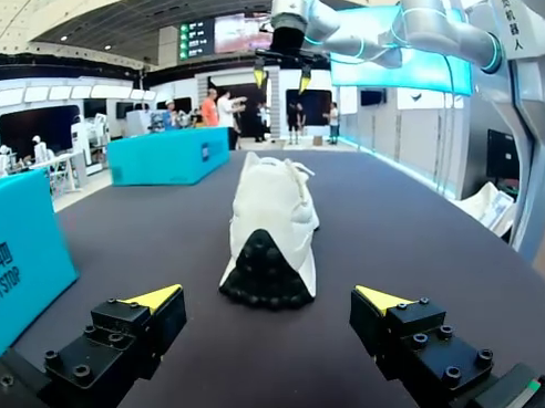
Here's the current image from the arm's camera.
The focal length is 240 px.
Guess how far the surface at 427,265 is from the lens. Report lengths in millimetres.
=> roughly 238 millimeters
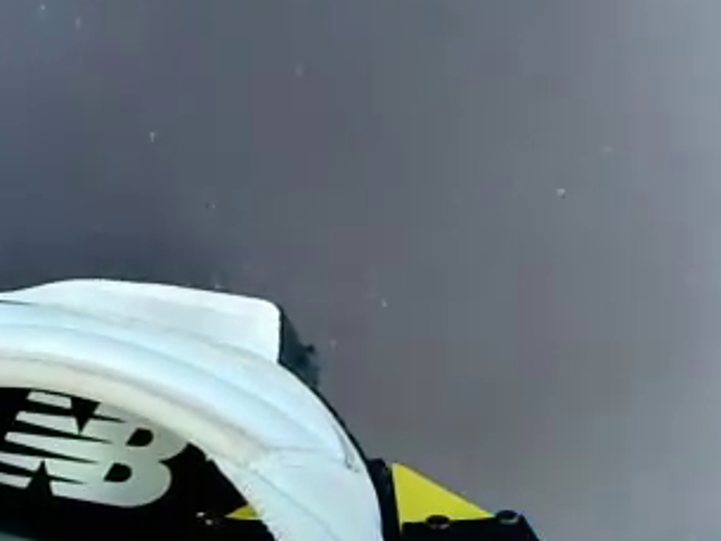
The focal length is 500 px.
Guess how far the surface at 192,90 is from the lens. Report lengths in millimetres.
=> roughly 201 millimeters
